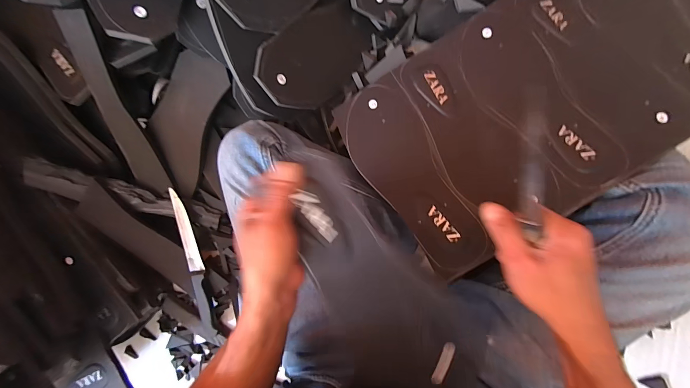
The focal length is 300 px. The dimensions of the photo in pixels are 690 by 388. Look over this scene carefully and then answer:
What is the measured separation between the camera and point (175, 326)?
55.7 centimetres

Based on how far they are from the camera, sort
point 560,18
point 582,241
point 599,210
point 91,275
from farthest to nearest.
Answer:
point 91,275 > point 560,18 > point 599,210 > point 582,241

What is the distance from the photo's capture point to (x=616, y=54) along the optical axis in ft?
1.19

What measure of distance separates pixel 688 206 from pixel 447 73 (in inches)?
10.97

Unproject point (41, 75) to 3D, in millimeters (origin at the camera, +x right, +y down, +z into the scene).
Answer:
(-427, -167, 424)

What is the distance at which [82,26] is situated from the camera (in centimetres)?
36.4

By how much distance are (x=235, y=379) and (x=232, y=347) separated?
0.102 feet

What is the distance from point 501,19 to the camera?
0.39m

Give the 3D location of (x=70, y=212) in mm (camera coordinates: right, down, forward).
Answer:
(-412, 28, 452)

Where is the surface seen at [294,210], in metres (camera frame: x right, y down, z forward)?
(-0.045, 0.015, 0.271)

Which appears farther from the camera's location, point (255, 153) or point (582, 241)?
point (255, 153)

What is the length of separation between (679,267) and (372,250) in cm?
30.6

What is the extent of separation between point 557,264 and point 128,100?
543mm

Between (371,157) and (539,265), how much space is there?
0.21 m

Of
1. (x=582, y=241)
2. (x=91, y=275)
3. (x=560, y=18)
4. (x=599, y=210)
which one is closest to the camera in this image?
(x=582, y=241)

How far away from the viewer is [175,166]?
0.47m

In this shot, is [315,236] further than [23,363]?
No

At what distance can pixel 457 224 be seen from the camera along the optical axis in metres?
0.35

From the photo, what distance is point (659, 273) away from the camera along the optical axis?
304 mm

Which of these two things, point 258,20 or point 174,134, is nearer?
point 258,20

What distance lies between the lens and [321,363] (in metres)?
0.38

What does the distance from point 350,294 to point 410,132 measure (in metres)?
0.22

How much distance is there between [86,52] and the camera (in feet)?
1.26
